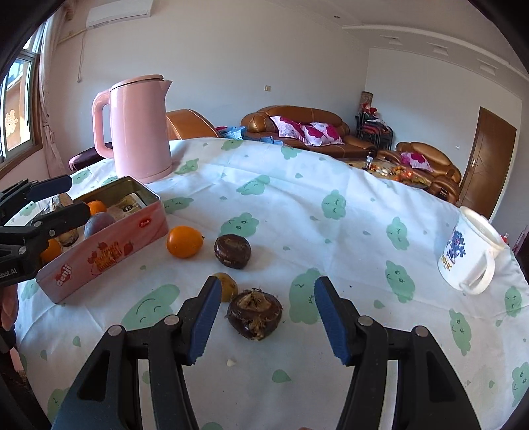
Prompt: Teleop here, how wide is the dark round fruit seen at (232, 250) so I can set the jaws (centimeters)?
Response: About 3.9 cm, judging by the image.

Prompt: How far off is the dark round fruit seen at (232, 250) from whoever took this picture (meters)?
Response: The depth is 0.201 m.

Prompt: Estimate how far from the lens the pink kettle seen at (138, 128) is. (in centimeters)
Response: The camera is 30.5 cm from the pink kettle seen at (138, 128).

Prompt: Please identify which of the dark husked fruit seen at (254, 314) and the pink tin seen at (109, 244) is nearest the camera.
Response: Going with the dark husked fruit.

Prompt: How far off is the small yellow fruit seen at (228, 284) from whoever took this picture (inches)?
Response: The camera is 6.6 in from the small yellow fruit seen at (228, 284).

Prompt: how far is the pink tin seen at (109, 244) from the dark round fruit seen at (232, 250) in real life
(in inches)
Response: Roughly 5.6 in.

